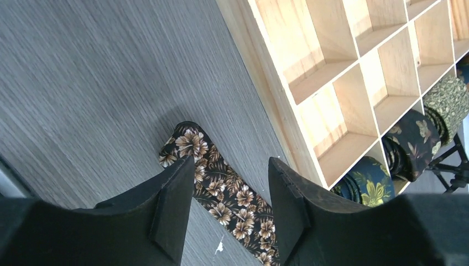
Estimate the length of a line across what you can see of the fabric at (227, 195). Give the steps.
True size ≈ 5.0 cm
Endpoints: (210, 213), (243, 180)
Size in the image = √((243 - 210)² + (213 - 180)²) = 47 px
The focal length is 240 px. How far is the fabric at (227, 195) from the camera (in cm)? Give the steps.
Depth = focal length · true size / size in the image = 240 · 5.0 / 47 = 25.5 cm
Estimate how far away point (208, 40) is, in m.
0.24
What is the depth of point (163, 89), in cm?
22.3
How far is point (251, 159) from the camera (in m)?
0.28
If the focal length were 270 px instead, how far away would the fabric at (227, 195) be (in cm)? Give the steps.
Depth = focal length · true size / size in the image = 270 · 5.0 / 47 = 28.7 cm
